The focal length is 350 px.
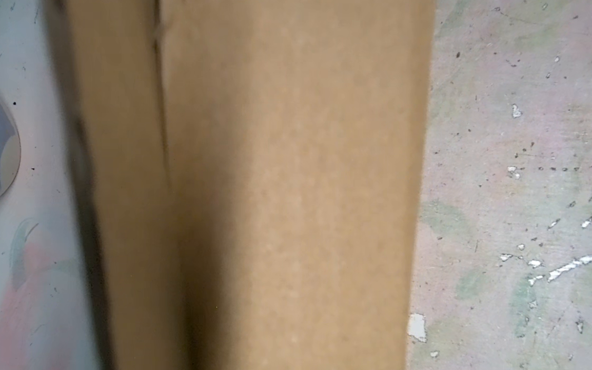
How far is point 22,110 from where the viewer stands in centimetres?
27.8

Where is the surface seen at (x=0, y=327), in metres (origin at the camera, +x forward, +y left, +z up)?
(0.266, 0.237, -0.107)

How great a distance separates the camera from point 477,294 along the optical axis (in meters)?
0.205

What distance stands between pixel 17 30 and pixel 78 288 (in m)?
0.184

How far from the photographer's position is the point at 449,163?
21.7 centimetres

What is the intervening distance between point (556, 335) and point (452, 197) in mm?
96

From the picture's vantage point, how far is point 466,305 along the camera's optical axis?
0.675ft

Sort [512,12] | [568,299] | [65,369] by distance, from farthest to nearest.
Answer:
[65,369] → [512,12] → [568,299]

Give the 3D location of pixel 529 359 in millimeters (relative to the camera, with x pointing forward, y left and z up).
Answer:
(196, -138, -97)

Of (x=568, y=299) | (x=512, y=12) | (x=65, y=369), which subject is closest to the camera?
(x=568, y=299)

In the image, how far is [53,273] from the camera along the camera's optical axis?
0.261 m

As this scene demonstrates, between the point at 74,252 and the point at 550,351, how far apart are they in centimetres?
32.5

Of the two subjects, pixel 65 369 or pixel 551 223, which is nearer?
pixel 551 223

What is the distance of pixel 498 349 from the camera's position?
0.655 feet

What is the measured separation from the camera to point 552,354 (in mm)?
194

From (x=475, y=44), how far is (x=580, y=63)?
0.056 m

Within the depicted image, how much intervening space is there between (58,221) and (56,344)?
89mm

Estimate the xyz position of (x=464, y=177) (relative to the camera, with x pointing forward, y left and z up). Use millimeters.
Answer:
(215, -99, 2)

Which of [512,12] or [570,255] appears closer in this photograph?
[570,255]

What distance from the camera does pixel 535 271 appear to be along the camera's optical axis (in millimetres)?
202

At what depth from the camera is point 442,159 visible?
0.716 feet

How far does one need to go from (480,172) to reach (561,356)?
0.111 m
